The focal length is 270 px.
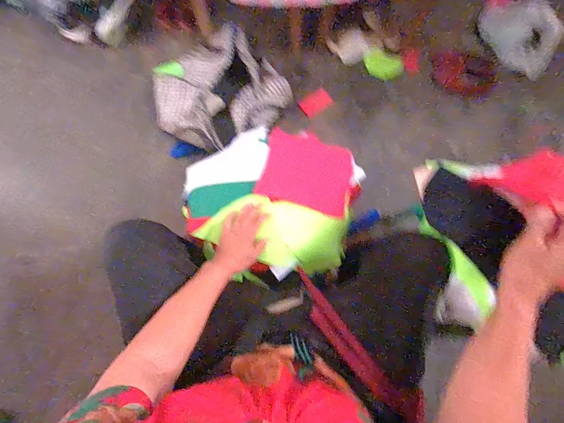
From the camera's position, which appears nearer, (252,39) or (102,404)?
(102,404)

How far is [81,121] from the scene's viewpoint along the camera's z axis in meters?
1.083

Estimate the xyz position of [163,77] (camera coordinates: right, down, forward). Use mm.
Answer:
(-462, -519, 1063)

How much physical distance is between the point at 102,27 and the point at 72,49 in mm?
175

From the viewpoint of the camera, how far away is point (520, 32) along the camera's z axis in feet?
3.843

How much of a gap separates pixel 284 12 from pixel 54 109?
93.8 cm

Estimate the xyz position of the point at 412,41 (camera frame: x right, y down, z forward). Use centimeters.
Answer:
(53.8, -70.1, 112.7)

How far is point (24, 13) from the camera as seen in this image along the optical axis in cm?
124.9

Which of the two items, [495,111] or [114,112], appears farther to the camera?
[114,112]

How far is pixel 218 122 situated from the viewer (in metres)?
0.985

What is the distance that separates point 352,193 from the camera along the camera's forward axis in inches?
25.18

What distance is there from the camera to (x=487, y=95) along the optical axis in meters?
1.034

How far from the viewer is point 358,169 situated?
2.266 feet

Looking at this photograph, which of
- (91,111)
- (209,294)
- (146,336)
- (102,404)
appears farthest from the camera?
(91,111)

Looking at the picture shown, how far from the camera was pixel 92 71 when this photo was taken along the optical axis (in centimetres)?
120.5

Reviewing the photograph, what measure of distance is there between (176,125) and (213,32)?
0.396 m

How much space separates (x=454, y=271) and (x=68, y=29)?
162.2cm

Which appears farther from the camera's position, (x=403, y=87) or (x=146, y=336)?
(x=403, y=87)

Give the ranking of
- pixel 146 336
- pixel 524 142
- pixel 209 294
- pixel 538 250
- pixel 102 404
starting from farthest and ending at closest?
pixel 524 142
pixel 209 294
pixel 146 336
pixel 538 250
pixel 102 404

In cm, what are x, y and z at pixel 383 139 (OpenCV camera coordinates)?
(40.0, -28.4, 107.8)

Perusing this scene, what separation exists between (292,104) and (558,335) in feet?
3.257

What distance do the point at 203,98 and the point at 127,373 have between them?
934mm

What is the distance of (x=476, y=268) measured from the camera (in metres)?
0.449
